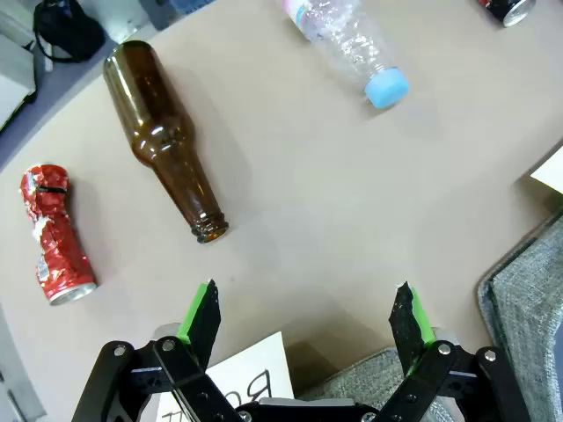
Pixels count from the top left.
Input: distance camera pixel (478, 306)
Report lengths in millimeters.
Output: About 214 millimeters
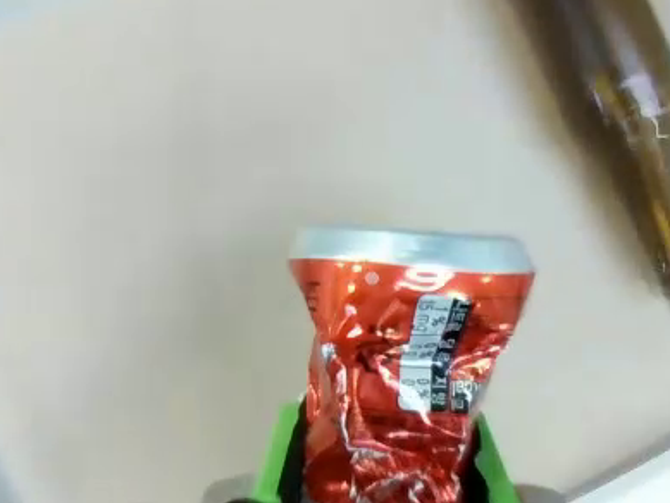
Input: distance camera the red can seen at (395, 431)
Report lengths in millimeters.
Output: About 120 millimeters
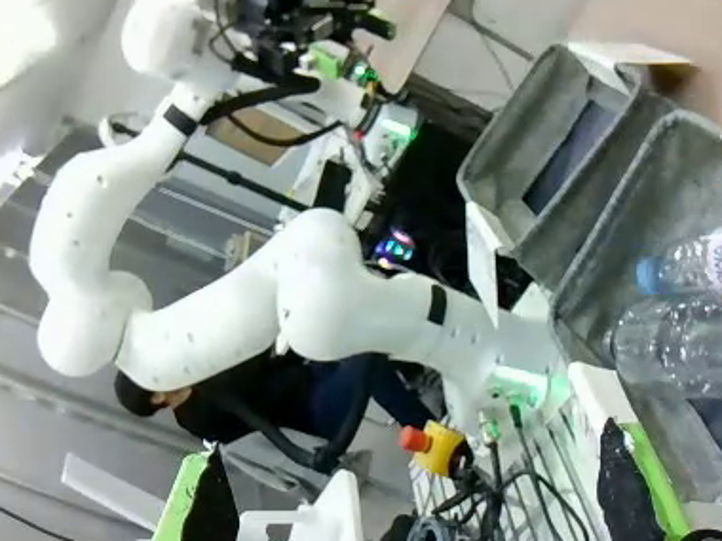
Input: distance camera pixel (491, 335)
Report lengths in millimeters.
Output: About 928 millimeters
